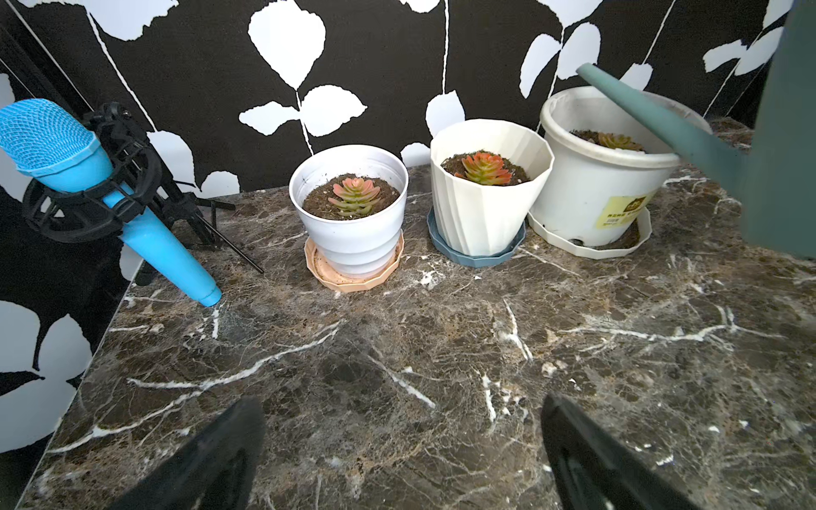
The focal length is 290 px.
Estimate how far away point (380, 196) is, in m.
0.34
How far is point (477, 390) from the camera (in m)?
0.28
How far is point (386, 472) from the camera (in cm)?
24.5
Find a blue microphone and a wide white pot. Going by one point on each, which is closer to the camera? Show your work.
Blue microphone: pixel (75, 151), depth ≈ 20.7 cm
Wide white pot: pixel (604, 183), depth ≈ 31.3 cm
Depths: 20.7 < 31.3
Answer: blue microphone
